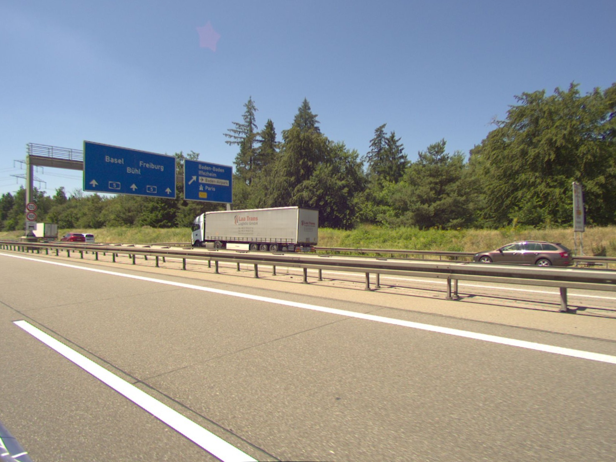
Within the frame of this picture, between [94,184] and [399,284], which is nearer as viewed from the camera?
[399,284]

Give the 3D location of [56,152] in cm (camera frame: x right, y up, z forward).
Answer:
(-2193, 669, 3263)

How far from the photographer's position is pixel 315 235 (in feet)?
99.0

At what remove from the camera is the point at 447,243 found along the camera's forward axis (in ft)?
100

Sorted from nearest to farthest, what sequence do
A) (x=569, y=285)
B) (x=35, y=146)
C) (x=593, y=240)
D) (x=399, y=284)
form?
(x=569, y=285) < (x=399, y=284) < (x=593, y=240) < (x=35, y=146)

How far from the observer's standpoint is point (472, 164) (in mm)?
47774

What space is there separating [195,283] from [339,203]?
46391 millimetres

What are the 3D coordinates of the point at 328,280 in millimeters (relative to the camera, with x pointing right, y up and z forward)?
(601, -1428, 11552)

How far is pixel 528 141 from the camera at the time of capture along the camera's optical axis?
3853cm

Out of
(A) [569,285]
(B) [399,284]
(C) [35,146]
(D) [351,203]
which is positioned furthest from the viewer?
(D) [351,203]

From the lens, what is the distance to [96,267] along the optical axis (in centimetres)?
1596

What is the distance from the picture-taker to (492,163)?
147 ft

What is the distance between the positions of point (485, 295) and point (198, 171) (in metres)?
39.3

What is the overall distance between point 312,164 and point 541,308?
5475cm

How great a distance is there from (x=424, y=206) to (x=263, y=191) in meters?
42.5

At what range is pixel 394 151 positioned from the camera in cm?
6402

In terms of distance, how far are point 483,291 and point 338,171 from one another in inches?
2027

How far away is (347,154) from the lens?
204 feet

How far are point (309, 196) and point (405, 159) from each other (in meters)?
18.2

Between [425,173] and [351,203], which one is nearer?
[425,173]

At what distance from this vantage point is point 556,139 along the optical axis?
3505 centimetres

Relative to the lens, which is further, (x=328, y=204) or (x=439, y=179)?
(x=328, y=204)

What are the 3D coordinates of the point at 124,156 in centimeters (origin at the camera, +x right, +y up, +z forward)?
(-1804, 708, 3701)
